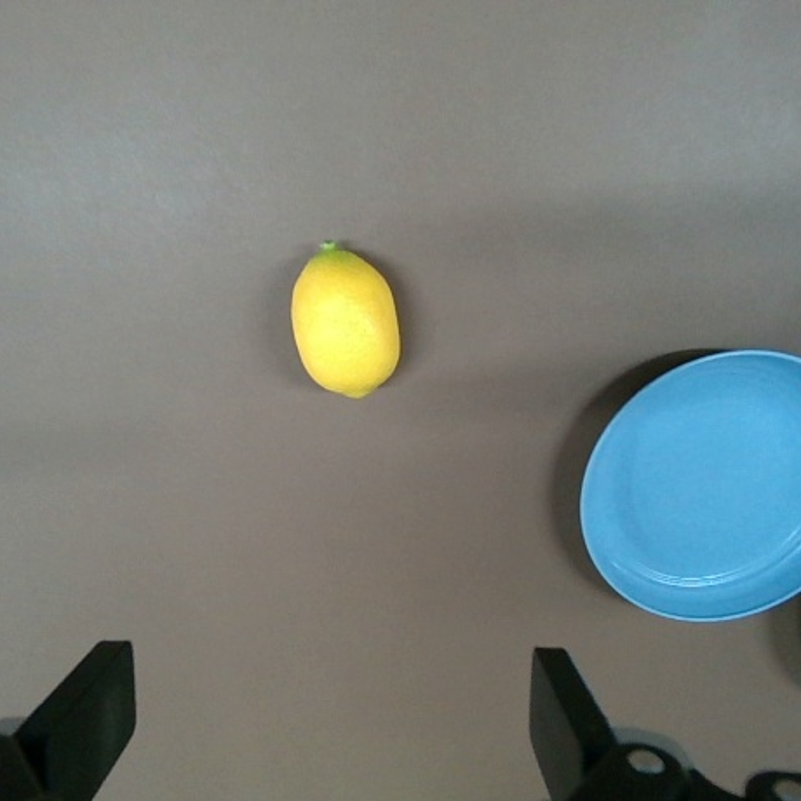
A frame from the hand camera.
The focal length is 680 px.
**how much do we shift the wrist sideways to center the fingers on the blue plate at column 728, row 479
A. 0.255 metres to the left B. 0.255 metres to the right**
B.

